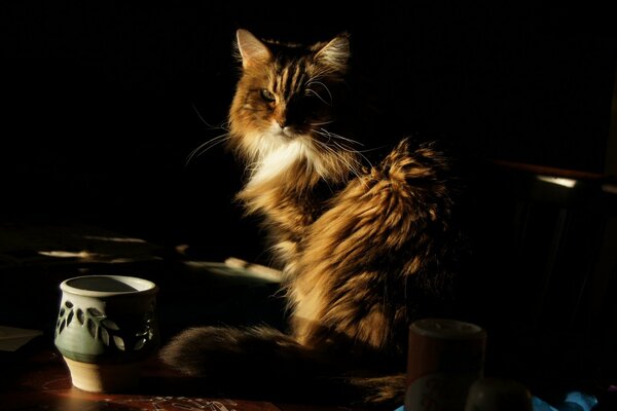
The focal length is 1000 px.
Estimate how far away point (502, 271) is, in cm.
111.1
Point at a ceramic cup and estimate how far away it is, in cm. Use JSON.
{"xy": [106, 330], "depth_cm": 81.9}
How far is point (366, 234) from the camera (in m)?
1.119
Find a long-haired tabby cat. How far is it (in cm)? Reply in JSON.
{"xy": [328, 233], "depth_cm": 116.3}
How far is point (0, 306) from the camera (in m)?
1.066
